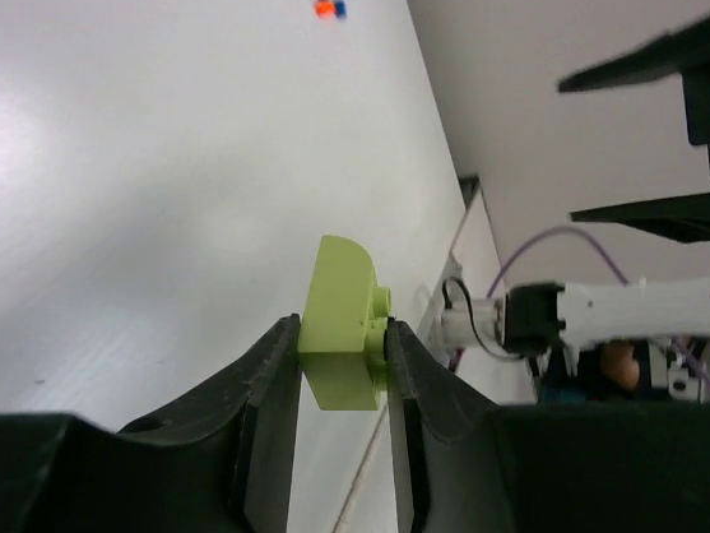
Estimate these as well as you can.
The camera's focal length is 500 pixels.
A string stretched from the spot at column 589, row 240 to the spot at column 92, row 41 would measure 81 cm.
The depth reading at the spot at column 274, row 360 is 11 cm.
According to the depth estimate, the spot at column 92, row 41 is 28 cm from the camera.
